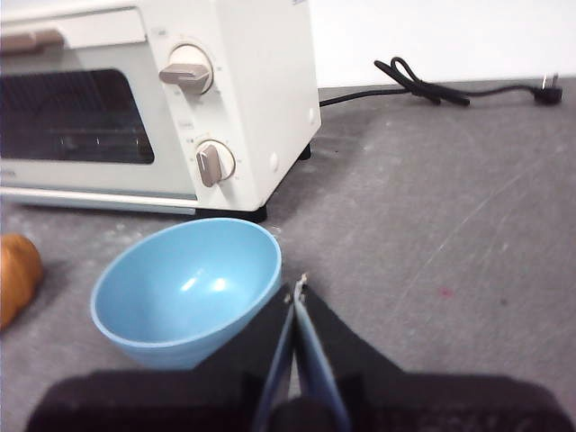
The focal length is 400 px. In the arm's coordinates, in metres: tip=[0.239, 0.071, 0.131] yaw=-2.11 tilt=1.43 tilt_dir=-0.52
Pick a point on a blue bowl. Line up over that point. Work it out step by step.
Blue bowl: at (181, 292)
Spot straight below the gripper: below the image
Gap right in the image ≈ -0.101 m
Gap up in the image ≈ 0.141 m
Image right, in the arm's axes = (cos(yaw), sin(yaw)) = (cos(-2.11), sin(-2.11)) = (-0.513, -0.858)
Image up, in the arm's axes = (-sin(yaw), cos(yaw)) = (0.858, -0.513)
Move = gap right * image right + gap up * image up = -0.101 * (-0.513, -0.858) + 0.141 * (0.858, -0.513) = (0.173, 0.014) m
Target = tip + move = (0.239, 0.071) + (0.173, 0.014) = (0.412, 0.085) m
Distance to move = sqrt(0.173^2 + 0.014^2) = 0.174 m
Lined up before the move (within 0.02 m)? 0.174 >= 0.02, so no
